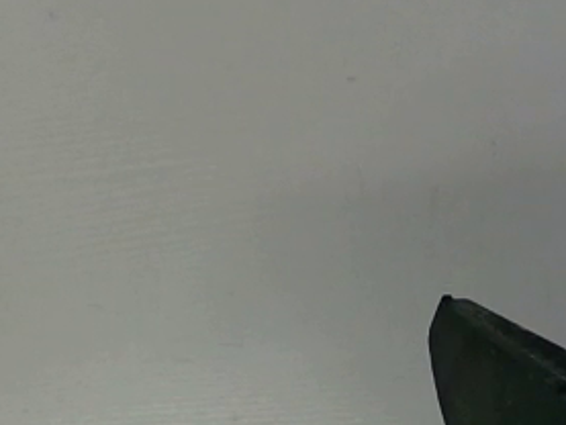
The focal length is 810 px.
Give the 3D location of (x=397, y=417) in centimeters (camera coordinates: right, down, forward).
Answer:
(4.8, 8.8, 35.6)

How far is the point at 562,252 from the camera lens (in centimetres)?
37.1

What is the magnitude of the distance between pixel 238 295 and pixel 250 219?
0.04m

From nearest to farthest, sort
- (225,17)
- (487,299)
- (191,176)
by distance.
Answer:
(487,299), (191,176), (225,17)

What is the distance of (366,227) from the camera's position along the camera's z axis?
0.39 meters

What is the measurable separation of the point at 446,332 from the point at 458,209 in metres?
0.25

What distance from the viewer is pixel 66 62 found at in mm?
438

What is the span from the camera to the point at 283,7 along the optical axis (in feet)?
1.42

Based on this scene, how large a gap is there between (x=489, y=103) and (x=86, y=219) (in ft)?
0.68

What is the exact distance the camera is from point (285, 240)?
389 millimetres

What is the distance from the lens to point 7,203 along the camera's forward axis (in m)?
0.41

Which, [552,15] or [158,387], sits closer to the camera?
[158,387]

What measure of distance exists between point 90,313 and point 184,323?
0.05 metres

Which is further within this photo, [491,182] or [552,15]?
[552,15]

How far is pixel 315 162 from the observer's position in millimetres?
400

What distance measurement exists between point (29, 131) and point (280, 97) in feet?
0.45

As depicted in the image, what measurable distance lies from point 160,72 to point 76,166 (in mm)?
68

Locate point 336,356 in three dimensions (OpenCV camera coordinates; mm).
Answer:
(23, 64, 367)

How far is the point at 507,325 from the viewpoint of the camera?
127mm

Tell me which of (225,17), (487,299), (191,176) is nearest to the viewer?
(487,299)

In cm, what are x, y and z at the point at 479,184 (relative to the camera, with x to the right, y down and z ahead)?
(9.0, -1.3, 38.6)

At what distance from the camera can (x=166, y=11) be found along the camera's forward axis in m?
0.44

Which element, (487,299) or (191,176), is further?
(191,176)
